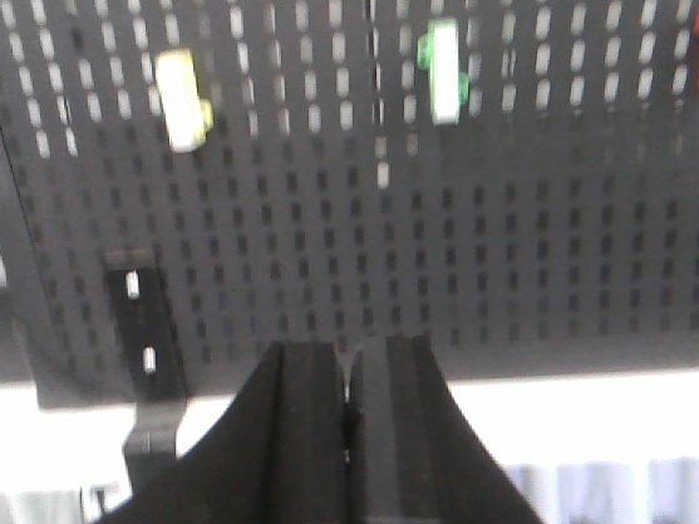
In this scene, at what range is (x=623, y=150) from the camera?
0.981ft

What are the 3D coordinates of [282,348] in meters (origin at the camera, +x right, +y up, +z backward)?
(-0.012, -0.015, -0.108)

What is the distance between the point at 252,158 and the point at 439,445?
24.6cm

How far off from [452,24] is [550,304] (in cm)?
15.3

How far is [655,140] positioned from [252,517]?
291mm

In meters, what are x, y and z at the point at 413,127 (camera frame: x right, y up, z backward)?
(0.031, 0.066, -0.299)

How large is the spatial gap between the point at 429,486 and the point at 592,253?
271 millimetres

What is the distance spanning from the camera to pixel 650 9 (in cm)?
27.6

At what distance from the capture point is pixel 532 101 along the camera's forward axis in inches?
11.53

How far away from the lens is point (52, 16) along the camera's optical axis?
288 millimetres

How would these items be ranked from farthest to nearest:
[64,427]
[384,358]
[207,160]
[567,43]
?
[64,427], [207,160], [567,43], [384,358]

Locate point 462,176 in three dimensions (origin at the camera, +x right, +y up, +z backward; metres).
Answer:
(0.057, 0.043, -0.308)

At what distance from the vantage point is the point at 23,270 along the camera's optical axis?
34.1 centimetres

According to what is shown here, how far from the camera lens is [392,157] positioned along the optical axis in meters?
0.306

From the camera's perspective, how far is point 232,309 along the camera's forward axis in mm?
343

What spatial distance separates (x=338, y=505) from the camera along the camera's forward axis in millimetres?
75

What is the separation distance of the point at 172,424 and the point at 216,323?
0.198 feet

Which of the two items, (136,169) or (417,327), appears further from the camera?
(417,327)

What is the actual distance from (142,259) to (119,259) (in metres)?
0.012

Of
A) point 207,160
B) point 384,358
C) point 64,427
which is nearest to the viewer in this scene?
point 384,358

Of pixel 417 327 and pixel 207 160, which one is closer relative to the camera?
pixel 207 160

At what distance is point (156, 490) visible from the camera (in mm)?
71

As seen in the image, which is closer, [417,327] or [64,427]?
[417,327]
